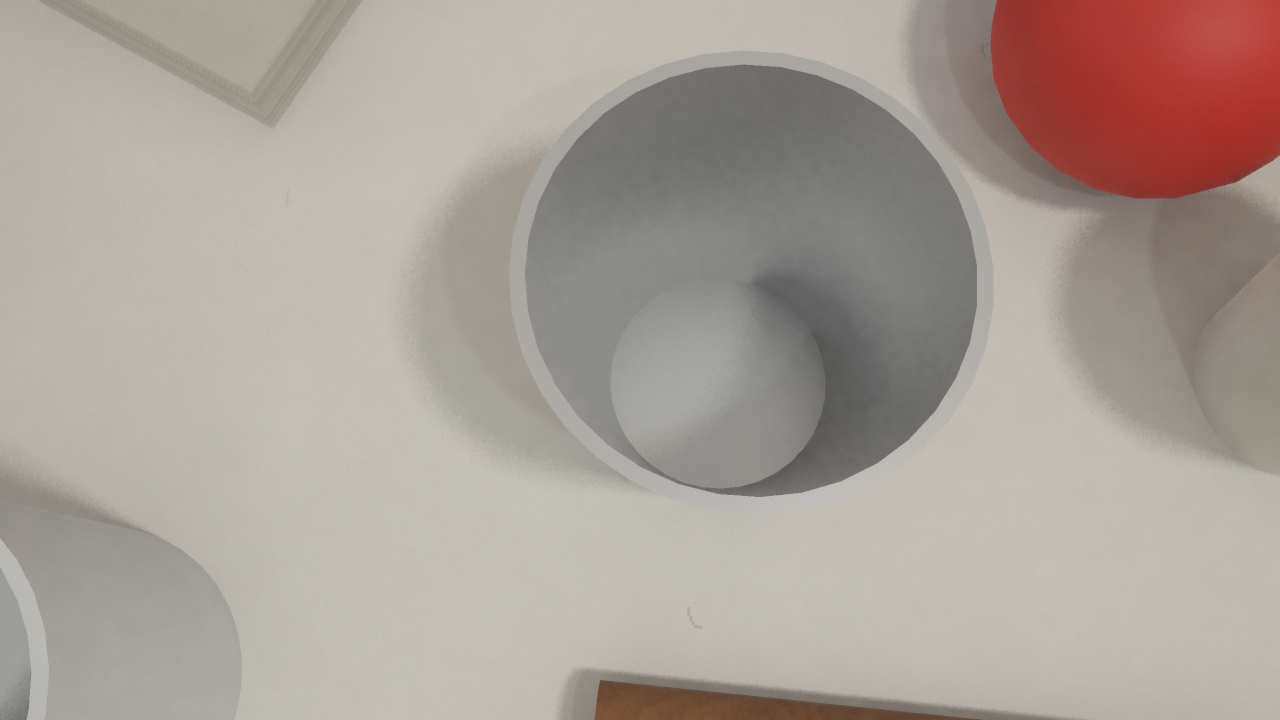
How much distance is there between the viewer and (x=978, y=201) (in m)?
0.324

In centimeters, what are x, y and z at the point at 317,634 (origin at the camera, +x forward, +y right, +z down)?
(29.6, -8.3, 7.0)

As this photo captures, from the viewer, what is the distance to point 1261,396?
27.3cm

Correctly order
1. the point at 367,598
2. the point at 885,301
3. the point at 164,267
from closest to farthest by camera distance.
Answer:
the point at 885,301, the point at 367,598, the point at 164,267

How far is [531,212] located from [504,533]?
112 millimetres

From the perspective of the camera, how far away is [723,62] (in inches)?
8.89

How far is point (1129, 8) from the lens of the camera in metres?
0.260

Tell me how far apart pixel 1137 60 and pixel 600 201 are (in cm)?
12.6

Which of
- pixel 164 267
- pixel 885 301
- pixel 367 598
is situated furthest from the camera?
pixel 164 267

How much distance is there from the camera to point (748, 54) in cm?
22.6

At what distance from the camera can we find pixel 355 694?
293mm

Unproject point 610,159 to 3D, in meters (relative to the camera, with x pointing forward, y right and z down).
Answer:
(0.238, -0.006, -0.041)

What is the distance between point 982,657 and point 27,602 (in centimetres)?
21.8

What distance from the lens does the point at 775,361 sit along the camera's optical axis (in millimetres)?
309

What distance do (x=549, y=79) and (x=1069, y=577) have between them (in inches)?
7.75

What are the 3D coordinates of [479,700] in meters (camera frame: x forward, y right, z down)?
(0.293, -0.041, 0.086)

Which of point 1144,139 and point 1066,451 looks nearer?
point 1144,139

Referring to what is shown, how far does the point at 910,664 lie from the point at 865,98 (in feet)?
0.487

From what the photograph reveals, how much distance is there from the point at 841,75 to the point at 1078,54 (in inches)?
3.07

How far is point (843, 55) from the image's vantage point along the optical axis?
335 millimetres

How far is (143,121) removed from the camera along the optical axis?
0.330m

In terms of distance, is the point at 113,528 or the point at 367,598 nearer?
the point at 113,528

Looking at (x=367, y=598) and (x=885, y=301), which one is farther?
(x=367, y=598)
